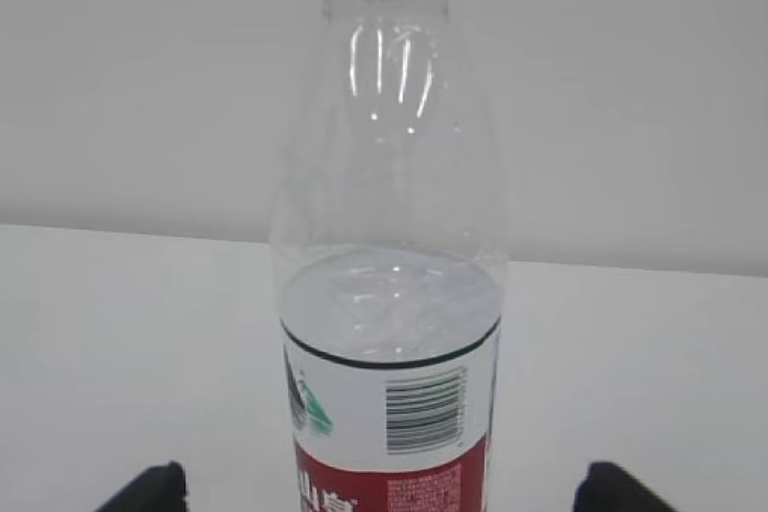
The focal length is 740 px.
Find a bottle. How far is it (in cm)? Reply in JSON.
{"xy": [390, 215], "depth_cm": 51.2}
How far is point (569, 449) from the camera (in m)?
0.339
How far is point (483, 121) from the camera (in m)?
0.466
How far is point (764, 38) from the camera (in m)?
0.413
